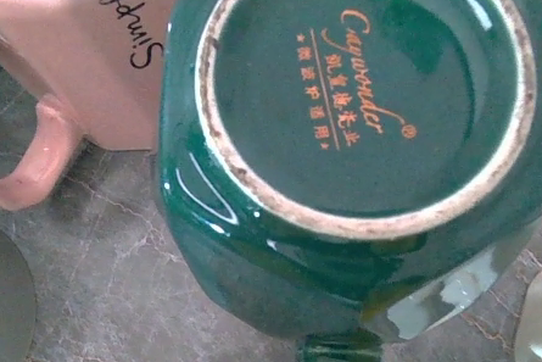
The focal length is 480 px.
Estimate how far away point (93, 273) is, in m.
0.177
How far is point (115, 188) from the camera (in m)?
0.182
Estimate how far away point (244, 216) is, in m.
0.064
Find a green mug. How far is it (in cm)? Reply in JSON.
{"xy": [361, 155], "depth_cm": 6.4}
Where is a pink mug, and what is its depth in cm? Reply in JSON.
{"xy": [74, 24], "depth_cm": 11.1}
